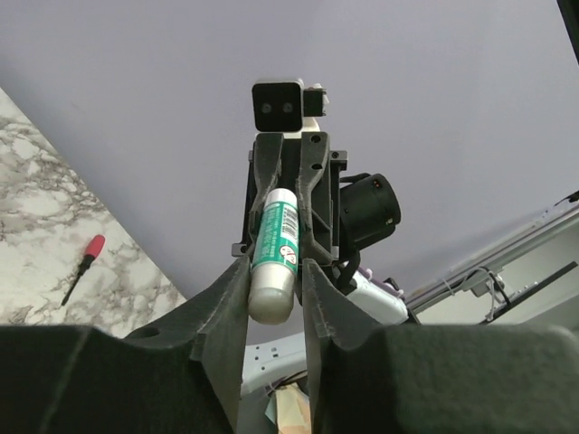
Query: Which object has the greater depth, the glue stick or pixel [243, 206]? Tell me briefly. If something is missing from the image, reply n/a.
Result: That would be pixel [243, 206].
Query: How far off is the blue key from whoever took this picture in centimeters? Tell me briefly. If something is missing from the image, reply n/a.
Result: n/a
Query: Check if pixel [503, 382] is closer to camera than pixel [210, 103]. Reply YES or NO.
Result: YES
